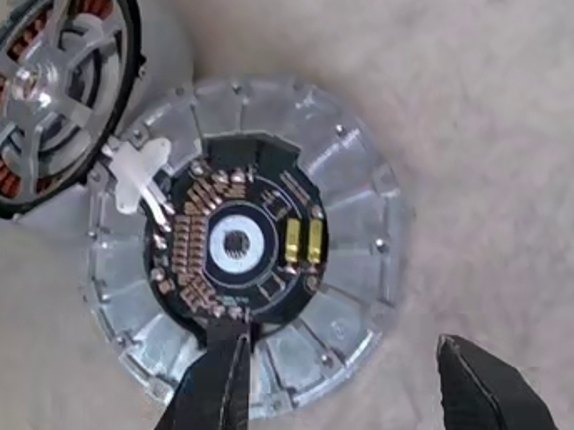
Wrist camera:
### Measure the surface at (47,334) to the lid at (239,260), straight line.
approx 10.6 cm

### depth of the surface at (212,194)
It's roughly 19.4 cm from the lens.

### So how far away from us is the surface at (47,334) in this picture?
25.1 cm.

### What is the depth value of the lid at (239,260)?
Depth: 18.9 cm.

### Let me know the depth of the surface at (172,255).
Approximately 19.6 cm.

### How far back from the lens is the surface at (149,120)?
The camera is 20.2 cm from the surface at (149,120).

### Estimate depth: the surface at (531,274).
The camera is 17.5 cm from the surface at (531,274).

### Guess how far the surface at (359,404) is from the lens.
The surface at (359,404) sits about 18.7 cm away.

